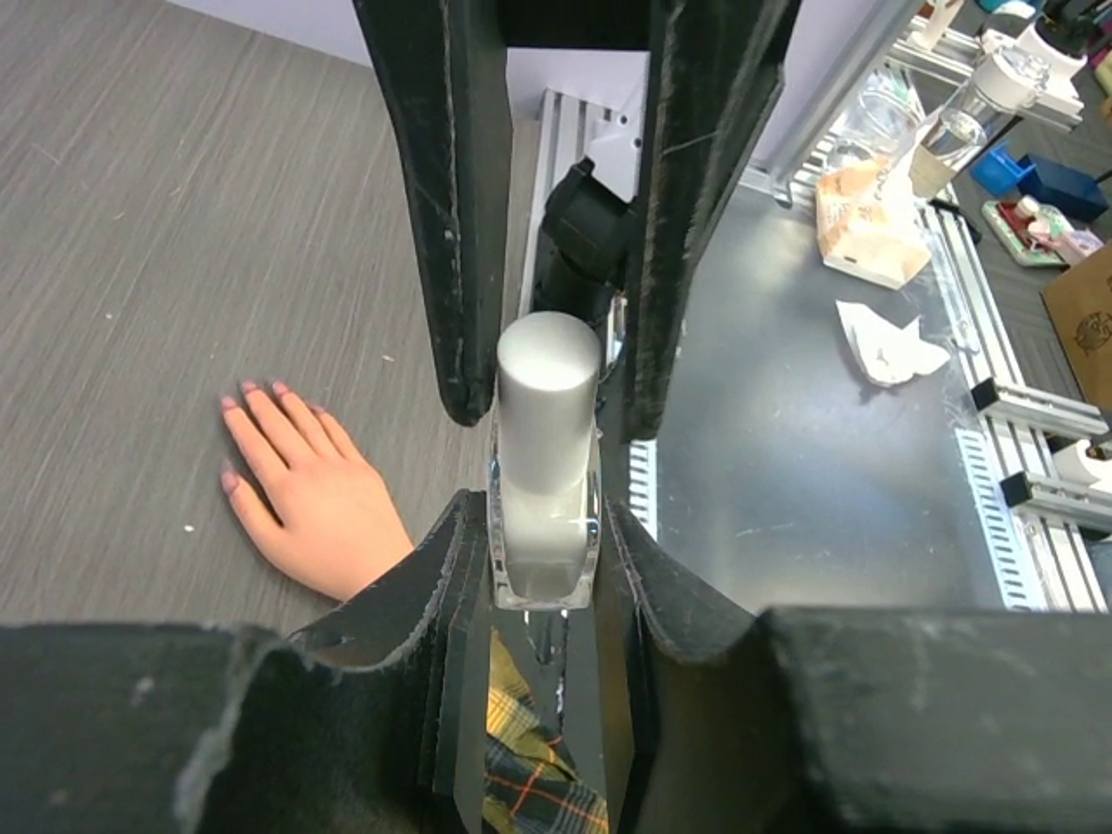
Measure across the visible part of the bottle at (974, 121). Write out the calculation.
Real size ≈ 7.0 cm
Endpoints: (951, 97), (991, 139)
Apparent size = √((991 - 951)² + (139 - 97)²) = 58 px
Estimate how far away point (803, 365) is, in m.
0.670
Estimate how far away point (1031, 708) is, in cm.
3.0
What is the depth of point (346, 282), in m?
0.551
